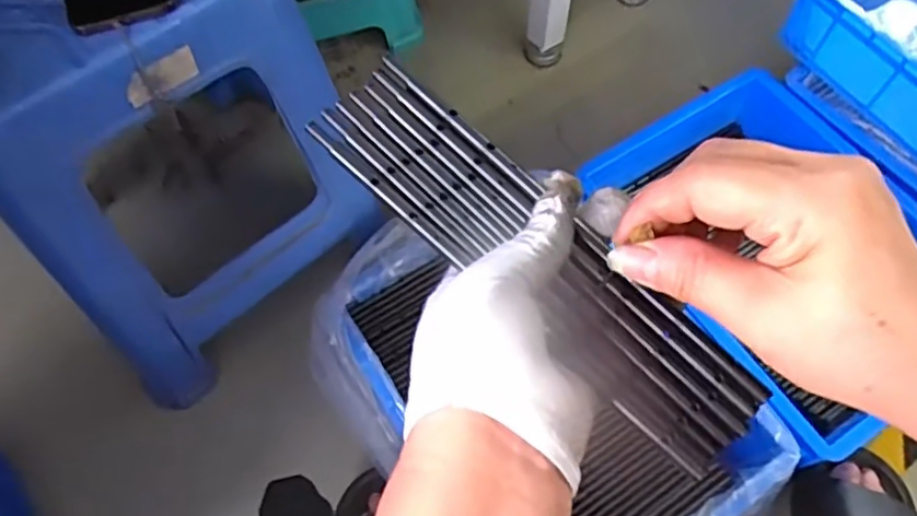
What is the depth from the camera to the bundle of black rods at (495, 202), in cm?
30.0
